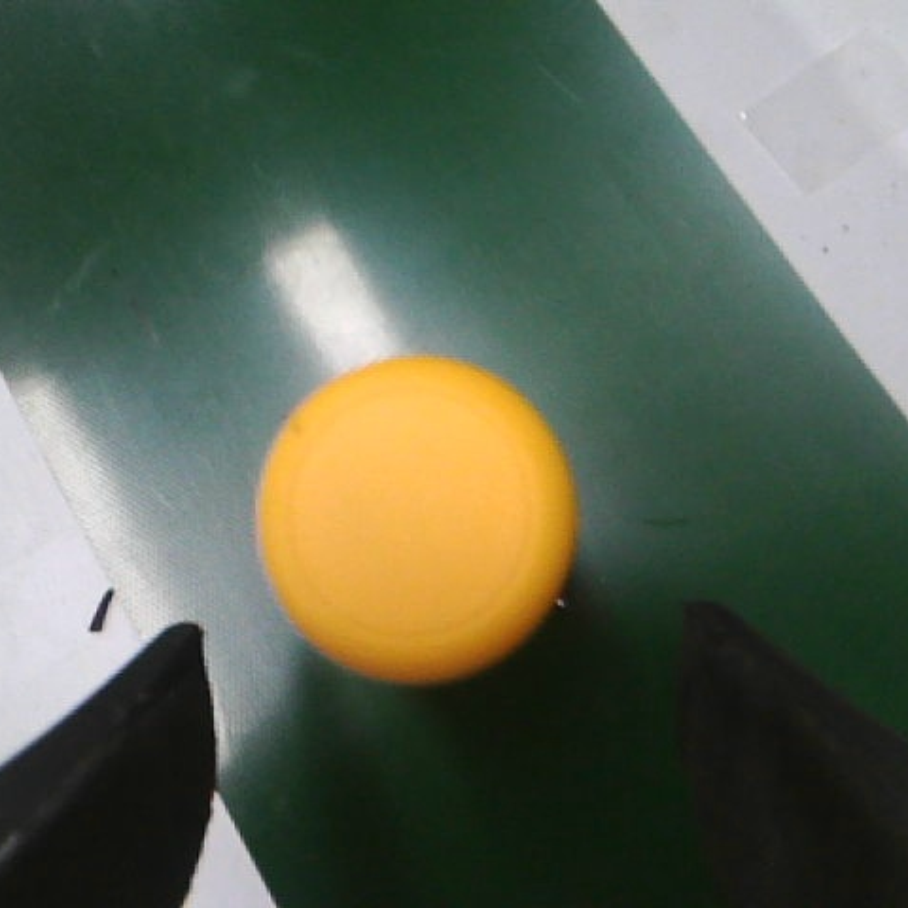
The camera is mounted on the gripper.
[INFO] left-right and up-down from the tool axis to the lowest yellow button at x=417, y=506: left 0.4 cm, then up 4.2 cm
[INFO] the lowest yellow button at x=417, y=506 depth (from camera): 6.8 cm
